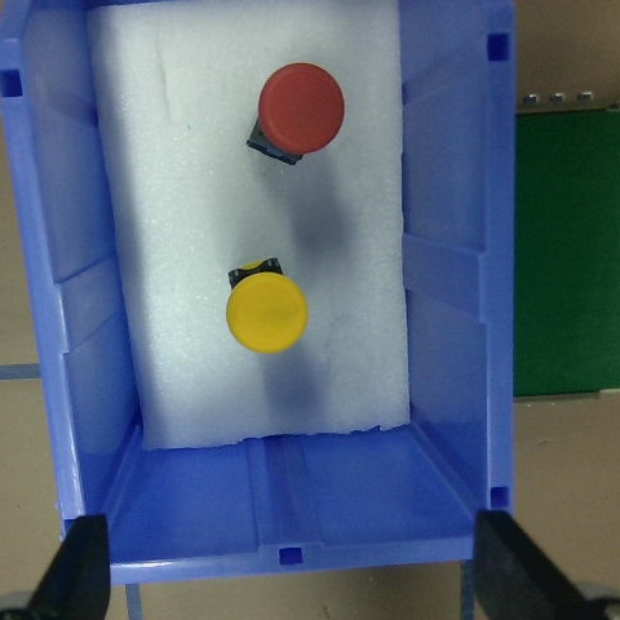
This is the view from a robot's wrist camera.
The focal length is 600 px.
How should I move — left/right, up/down — so the gripper aims at the red button at column 301, row 100? 1.4 cm to the right, then 13.8 cm up.
What's the left/right, up/down, in/out move that gets the jaws onto the yellow button at column 266, row 304? 0.1 cm to the left, then 4.8 cm up, then 12.4 cm forward.
Tell me the distance from the camera to the red button at column 301, row 100. About 26.3 cm.
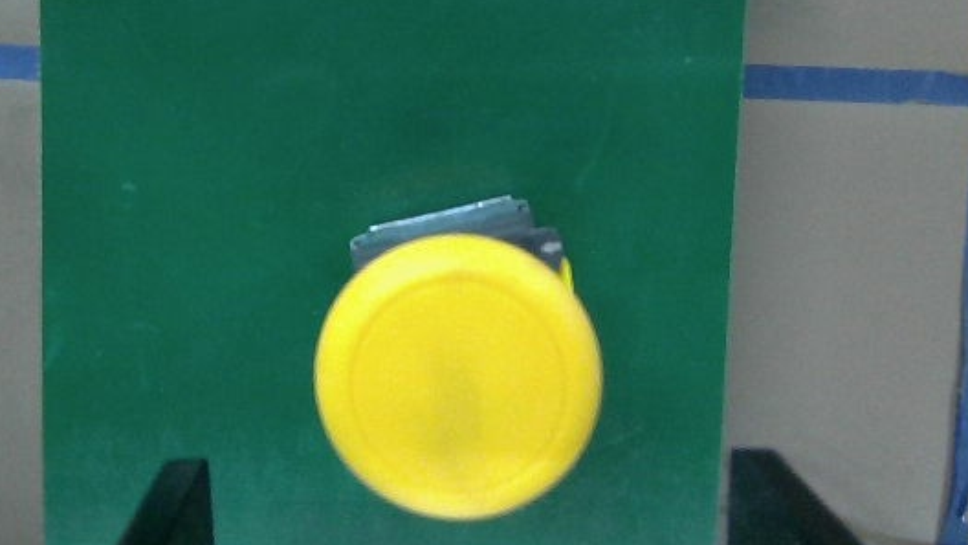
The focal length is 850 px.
How should I move — left/right, up/down — so the gripper aims at the yellow button? 0.2 cm to the left, then 2.7 cm up.
Tell me the distance from the camera to the yellow button. About 14.4 cm.
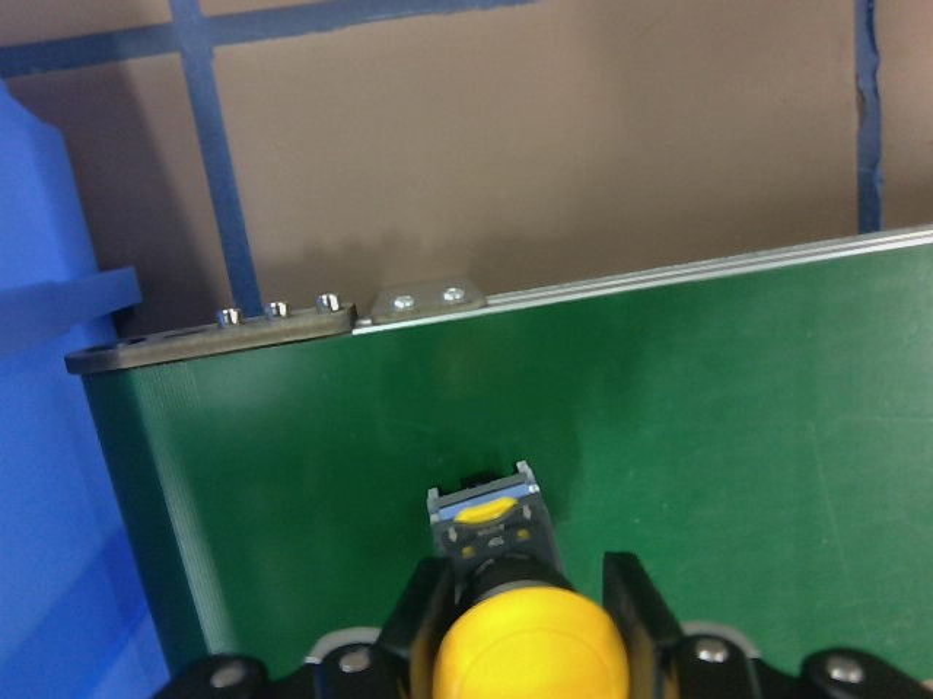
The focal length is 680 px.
Tell me the distance from the camera to the yellow button at column 532, row 641. About 12.3 cm.
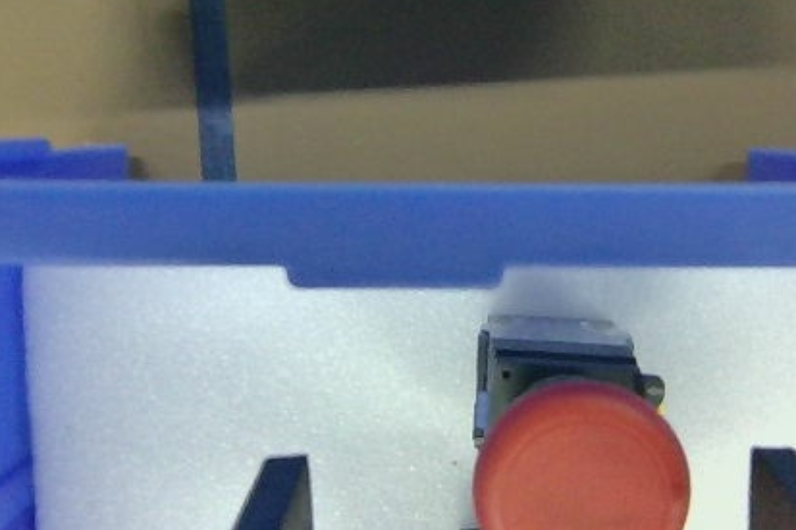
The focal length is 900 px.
Tell me the distance from the camera to the red button. About 17.6 cm.
